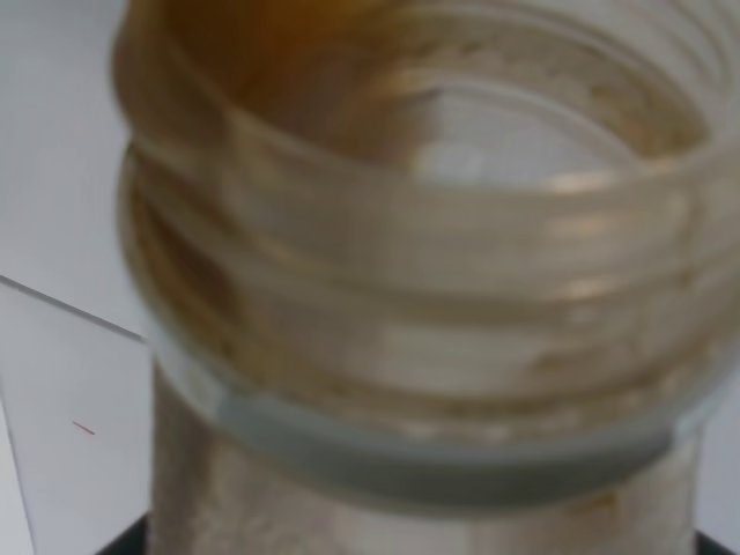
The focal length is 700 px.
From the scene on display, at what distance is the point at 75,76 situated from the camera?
0.215 m

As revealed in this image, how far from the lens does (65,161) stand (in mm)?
232

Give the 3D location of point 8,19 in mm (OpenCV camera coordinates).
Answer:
(-103, -73, 201)

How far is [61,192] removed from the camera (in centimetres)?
23.8

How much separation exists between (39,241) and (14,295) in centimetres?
2.1

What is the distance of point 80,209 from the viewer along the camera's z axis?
24.1 cm

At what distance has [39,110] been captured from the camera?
8.65 inches

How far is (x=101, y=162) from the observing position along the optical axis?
0.757ft

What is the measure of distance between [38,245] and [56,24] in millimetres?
78

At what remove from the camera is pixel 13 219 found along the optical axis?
0.234m

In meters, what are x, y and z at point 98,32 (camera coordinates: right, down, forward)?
(-0.080, -0.072, 0.209)

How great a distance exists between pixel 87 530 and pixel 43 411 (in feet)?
0.341

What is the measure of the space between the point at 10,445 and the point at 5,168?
0.115m

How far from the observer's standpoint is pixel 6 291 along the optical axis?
243mm

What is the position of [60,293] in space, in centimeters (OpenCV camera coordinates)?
(-11.6, 0.5, 26.4)

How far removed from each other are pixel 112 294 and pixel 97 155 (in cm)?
5.6

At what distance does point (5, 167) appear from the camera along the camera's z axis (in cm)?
22.2
